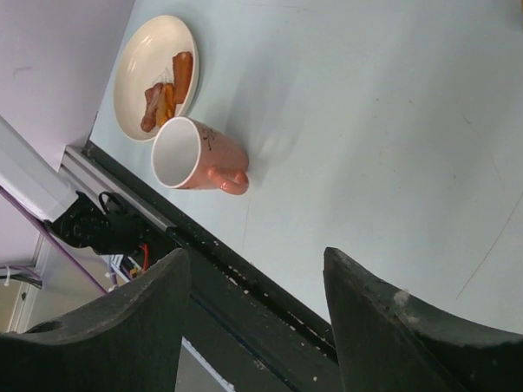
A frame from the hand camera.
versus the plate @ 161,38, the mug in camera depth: closer
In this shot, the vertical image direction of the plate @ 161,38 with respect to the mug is up.
